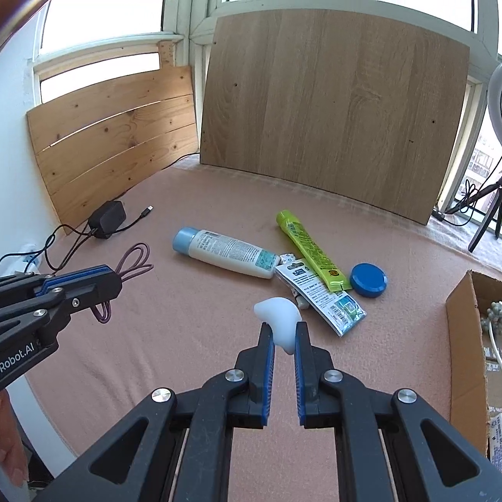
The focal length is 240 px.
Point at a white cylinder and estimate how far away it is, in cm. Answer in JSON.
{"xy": [229, 253], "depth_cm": 28.4}
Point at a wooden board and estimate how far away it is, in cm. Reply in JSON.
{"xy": [178, 112], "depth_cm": 48.4}
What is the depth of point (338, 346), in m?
0.23
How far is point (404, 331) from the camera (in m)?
0.25
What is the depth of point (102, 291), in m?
0.11
